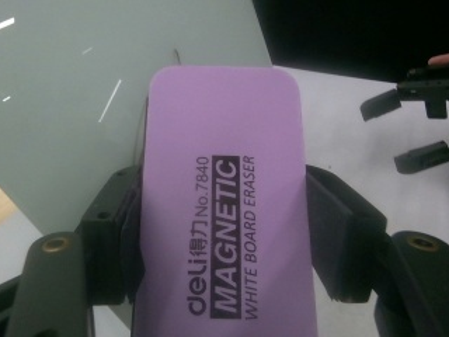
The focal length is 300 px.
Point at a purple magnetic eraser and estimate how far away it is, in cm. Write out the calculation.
Pixel: (226, 287)
Edge pixels: (142, 201), (305, 201)
Size in the image = 305 - 142 = 163 px
True size: about 4.5 cm
Distance from the camera = focal length * true size / size in the image = 300 * 4.5 / 163 = 8.3 cm
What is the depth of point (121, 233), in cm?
6.7
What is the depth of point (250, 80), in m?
0.090
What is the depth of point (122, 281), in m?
0.067
